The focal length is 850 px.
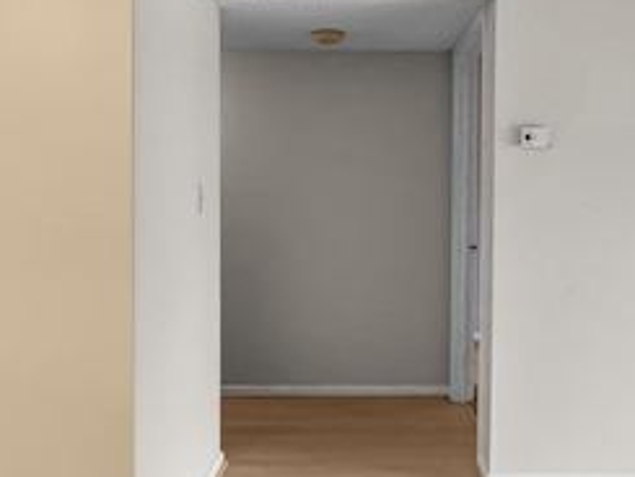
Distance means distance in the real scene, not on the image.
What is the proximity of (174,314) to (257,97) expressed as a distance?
8.50ft

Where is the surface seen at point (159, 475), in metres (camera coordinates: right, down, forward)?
(-0.52, 0.77, 2.86)

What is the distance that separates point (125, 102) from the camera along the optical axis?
242cm

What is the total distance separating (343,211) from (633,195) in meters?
2.17

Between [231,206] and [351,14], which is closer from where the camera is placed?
[351,14]

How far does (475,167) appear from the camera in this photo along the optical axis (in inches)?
200

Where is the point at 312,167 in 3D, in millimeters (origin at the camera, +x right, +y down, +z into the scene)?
(-27, -463, 5418)

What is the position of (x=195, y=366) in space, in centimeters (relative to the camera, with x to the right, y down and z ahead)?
(-49, 51, 348)

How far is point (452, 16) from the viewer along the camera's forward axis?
413 cm

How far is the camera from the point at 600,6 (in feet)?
11.7

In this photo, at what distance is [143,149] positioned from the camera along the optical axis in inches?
101

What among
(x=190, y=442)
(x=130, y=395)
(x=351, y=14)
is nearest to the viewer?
(x=130, y=395)

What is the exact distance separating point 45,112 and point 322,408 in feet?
10.2

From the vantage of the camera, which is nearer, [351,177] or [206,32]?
[206,32]

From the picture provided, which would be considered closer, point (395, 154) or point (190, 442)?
point (190, 442)

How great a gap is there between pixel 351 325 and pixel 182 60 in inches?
107

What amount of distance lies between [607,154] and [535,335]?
850 millimetres

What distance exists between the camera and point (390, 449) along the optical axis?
4316 mm

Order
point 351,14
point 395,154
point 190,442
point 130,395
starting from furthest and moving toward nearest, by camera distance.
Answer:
point 395,154 → point 351,14 → point 190,442 → point 130,395

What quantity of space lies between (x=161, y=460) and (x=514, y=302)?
1645 mm

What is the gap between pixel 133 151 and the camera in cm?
245

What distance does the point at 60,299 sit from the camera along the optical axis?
2.50 meters

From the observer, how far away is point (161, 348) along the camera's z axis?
9.45ft
